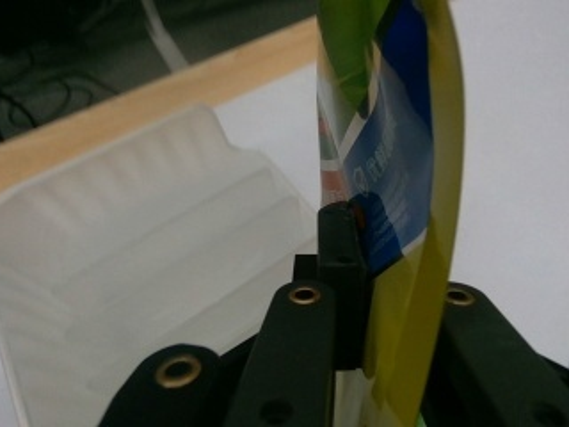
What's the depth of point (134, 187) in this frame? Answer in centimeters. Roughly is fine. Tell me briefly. Estimated at 22cm.
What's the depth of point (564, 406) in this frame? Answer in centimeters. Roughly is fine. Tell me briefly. Estimated at 5cm.
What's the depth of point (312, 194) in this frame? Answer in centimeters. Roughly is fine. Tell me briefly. Estimated at 29cm.
